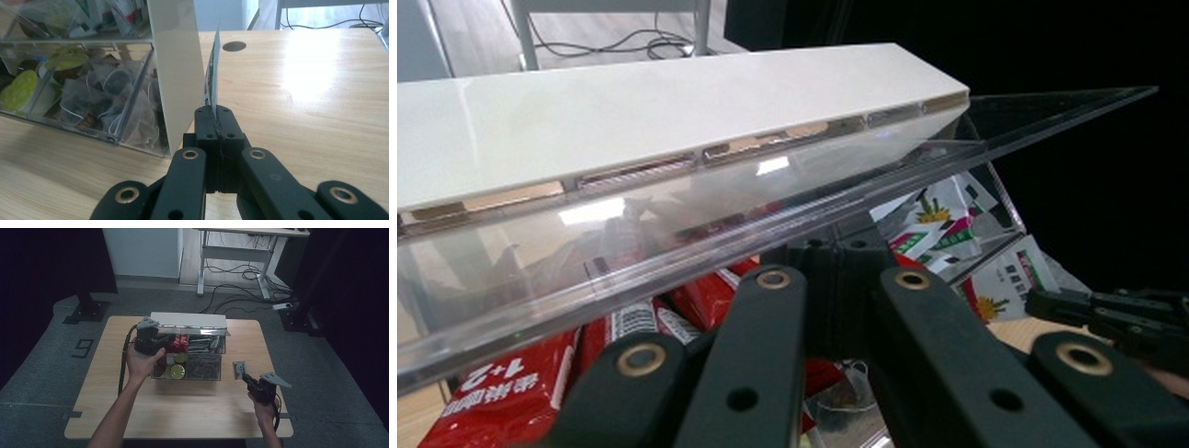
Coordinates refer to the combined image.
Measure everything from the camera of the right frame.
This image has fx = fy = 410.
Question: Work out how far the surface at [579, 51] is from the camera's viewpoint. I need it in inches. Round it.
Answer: 74in

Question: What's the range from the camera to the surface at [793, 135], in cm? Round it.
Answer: 18cm

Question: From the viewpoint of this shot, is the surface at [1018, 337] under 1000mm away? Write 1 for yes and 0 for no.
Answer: 1

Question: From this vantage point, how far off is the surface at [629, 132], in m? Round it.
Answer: 0.14m

